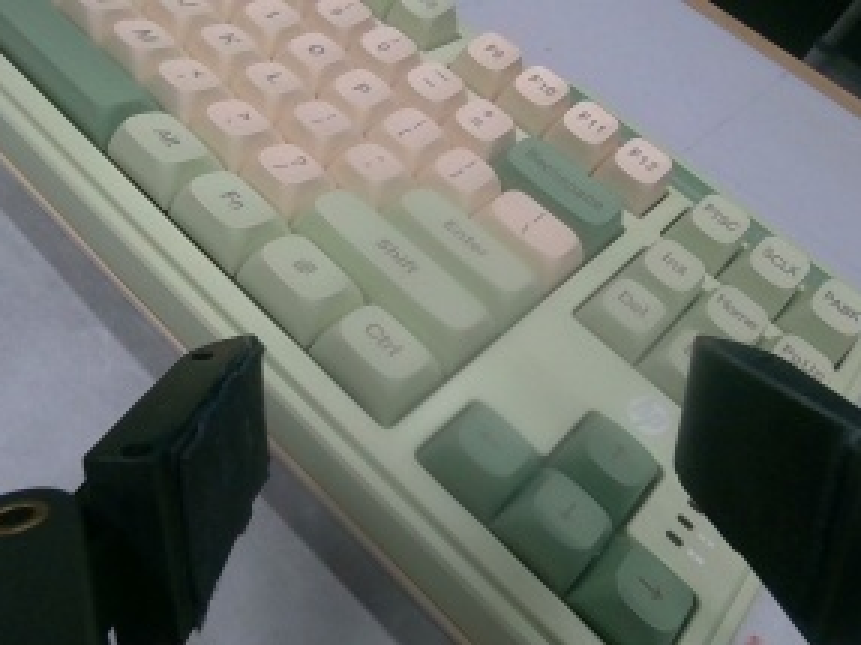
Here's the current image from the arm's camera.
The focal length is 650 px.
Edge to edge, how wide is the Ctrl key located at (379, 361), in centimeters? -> approximately 2.2 cm
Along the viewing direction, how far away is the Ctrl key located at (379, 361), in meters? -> approximately 0.128 m
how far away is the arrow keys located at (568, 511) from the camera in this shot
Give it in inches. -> approximately 4.7 in
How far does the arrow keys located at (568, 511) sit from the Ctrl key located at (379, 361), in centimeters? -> approximately 4.5 cm
